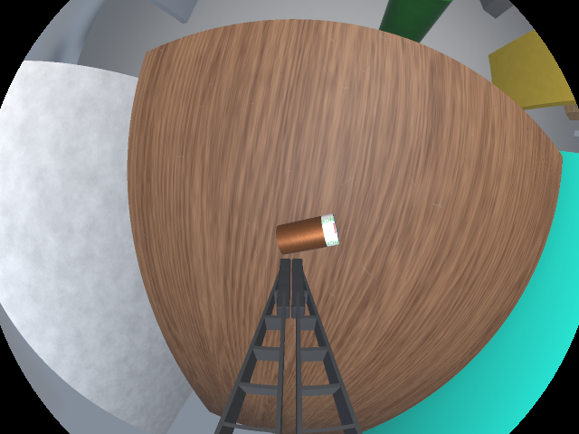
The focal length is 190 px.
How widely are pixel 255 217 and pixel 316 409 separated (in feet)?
2.054

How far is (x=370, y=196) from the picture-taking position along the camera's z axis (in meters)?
0.194

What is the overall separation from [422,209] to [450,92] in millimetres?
152

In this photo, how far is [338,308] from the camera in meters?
0.242

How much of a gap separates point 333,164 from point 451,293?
0.264 m

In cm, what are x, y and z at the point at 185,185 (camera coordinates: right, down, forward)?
(-14.4, -4.3, 23.5)

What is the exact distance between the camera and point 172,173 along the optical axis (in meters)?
0.234

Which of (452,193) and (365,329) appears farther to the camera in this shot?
(365,329)

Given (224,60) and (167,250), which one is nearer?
(224,60)

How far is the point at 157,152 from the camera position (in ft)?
0.756

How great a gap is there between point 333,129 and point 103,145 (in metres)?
0.517

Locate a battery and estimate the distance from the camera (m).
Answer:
(307, 234), 0.186 m

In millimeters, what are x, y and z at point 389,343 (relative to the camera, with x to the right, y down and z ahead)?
(170, 214, 247)

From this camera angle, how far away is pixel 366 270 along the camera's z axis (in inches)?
8.58

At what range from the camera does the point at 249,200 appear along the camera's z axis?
222 millimetres

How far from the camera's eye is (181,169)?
0.754 ft

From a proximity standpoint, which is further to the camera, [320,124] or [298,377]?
[320,124]

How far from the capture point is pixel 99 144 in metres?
0.273
